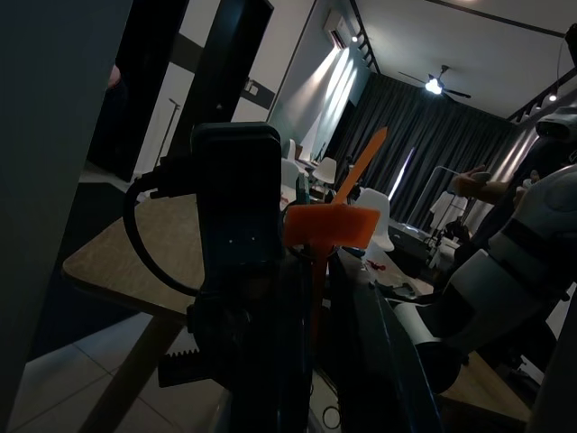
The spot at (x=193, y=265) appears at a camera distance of 54.8 cm.
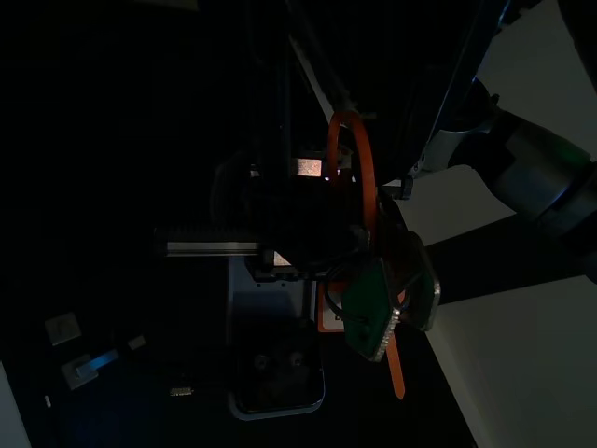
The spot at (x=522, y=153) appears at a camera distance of 30.4 cm.
